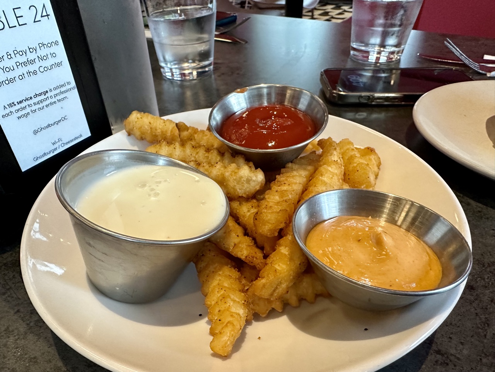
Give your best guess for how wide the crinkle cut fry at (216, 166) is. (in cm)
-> 1.3 cm
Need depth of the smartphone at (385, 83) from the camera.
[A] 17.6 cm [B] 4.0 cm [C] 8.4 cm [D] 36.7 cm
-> [D]
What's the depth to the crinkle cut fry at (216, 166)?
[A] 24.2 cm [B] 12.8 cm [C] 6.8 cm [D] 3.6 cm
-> [A]
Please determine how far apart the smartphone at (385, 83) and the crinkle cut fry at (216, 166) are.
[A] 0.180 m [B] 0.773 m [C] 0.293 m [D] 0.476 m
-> [A]
